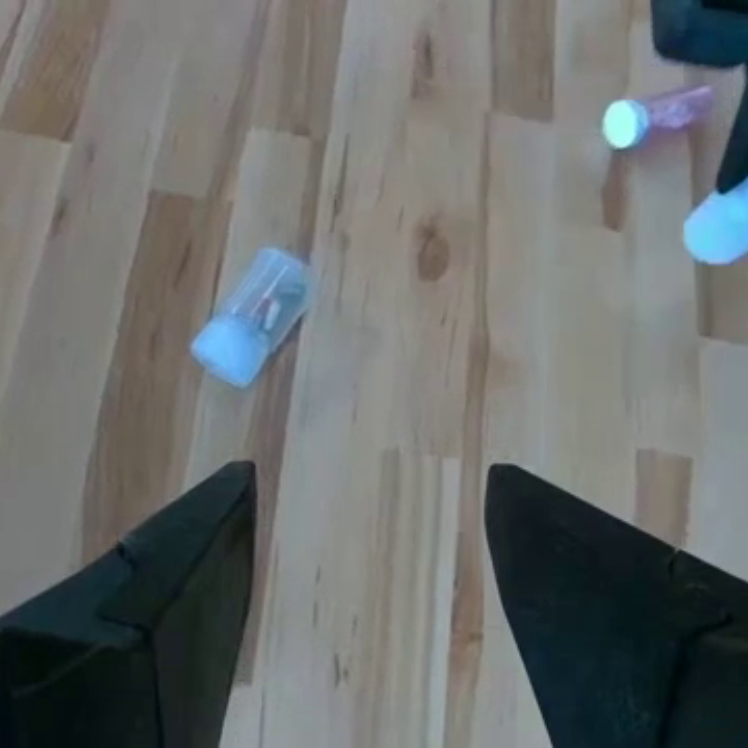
Suppose each object is pasted where the other one was. Is the small white-capped bottle near (260, 312) now to the left or right of the round white cap near (624, 115)?
Answer: right
If you cut out the round white cap near (624, 115) and the small white-capped bottle near (260, 312) and pasted them in a row reversing their left-to-right order, which would be leftmost, the round white cap near (624, 115) or the small white-capped bottle near (260, 312)?
Answer: the round white cap
